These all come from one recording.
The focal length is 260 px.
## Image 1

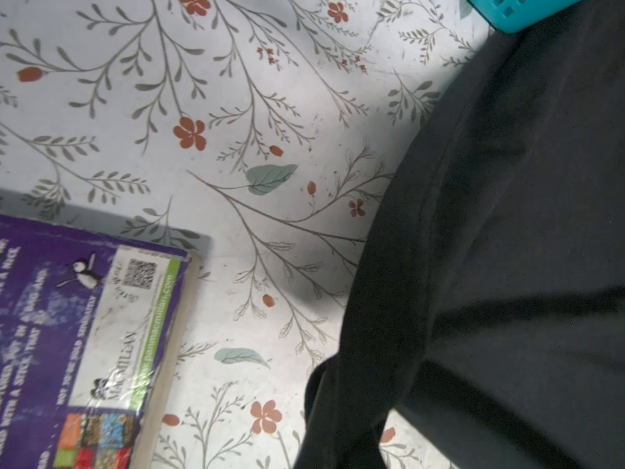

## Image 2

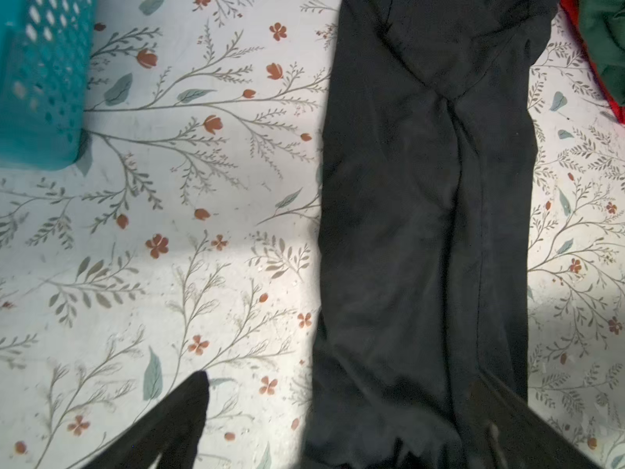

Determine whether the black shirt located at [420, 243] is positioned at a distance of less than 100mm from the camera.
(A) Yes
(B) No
B

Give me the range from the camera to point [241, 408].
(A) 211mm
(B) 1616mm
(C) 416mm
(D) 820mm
A

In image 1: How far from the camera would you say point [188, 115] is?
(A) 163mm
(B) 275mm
A

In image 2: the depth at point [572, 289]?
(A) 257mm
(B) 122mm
A

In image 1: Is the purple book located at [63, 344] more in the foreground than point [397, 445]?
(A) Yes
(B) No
A

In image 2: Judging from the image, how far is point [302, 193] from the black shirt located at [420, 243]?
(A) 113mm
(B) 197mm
A

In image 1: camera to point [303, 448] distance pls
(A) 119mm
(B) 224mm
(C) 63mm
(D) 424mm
C

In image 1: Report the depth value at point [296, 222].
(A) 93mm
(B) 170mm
B

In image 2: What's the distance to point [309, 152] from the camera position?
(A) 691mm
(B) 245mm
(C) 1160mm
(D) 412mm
B

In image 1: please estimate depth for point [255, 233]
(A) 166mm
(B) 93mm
A

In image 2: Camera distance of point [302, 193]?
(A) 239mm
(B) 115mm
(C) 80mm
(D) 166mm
A

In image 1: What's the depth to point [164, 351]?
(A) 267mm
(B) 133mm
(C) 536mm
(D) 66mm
B

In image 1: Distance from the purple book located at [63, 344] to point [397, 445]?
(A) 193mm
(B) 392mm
A

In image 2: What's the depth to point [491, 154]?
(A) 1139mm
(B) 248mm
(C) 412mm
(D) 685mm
B

